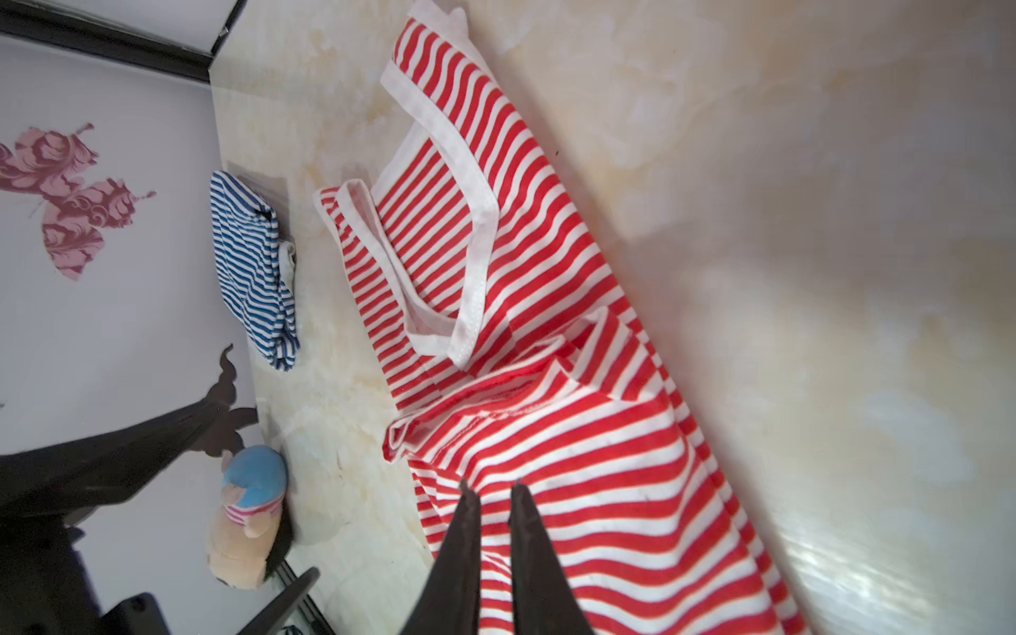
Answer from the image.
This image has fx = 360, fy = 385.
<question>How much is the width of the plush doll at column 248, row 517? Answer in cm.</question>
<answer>7.9</answer>
